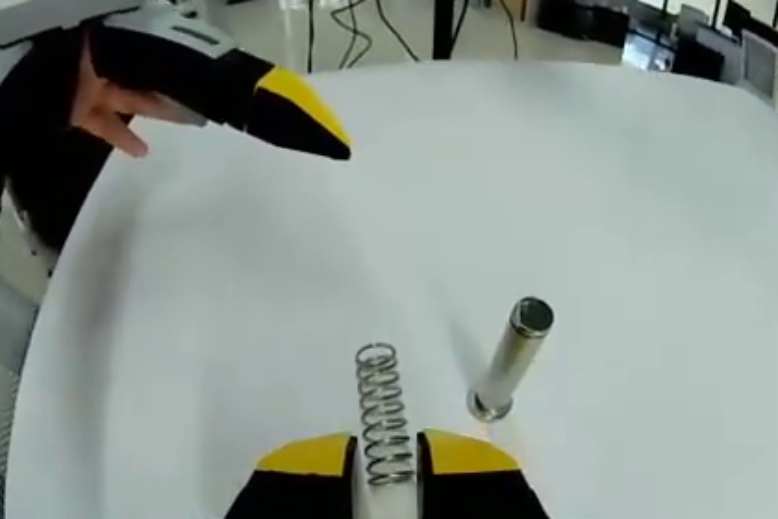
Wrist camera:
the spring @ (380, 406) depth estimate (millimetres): 132
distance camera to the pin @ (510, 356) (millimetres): 104
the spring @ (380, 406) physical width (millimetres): 16
